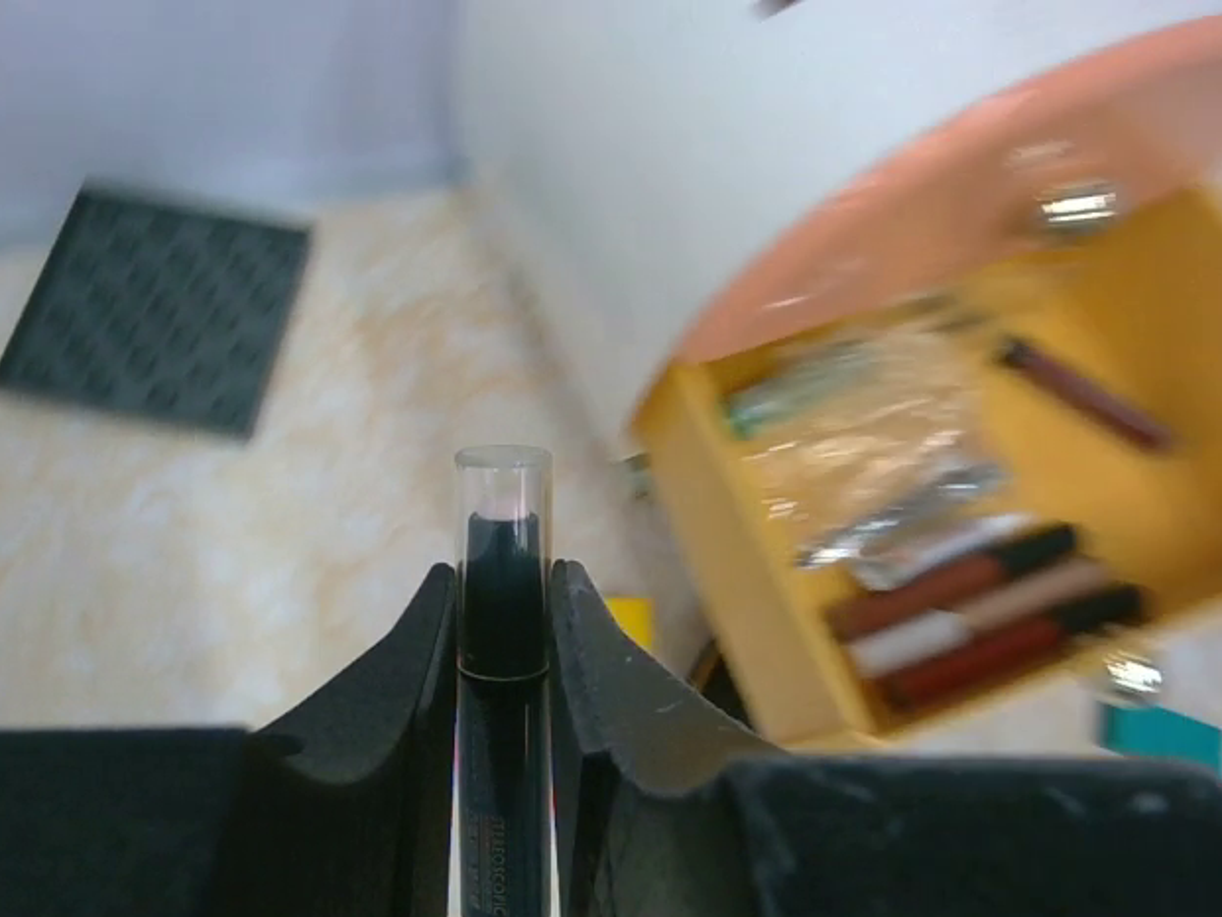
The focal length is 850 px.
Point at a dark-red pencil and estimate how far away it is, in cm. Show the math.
Pixel: (1087, 390)
Edges: (1002, 345), (1167, 448)
Size in pixels = √((1167 − 1002)² + (448 − 345)²) = 195 px
Physical size ≈ 7.4 cm
Depth = focal length × physical size ÷ size in pixels = 850 × 7.4 ÷ 195 = 32.3 cm
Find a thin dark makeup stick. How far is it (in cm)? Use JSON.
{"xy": [504, 524], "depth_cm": 13.0}
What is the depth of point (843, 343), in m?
0.325
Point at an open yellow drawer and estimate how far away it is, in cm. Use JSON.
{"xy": [733, 571], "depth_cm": 27.1}
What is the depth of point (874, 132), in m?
0.206
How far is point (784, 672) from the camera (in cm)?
25.2
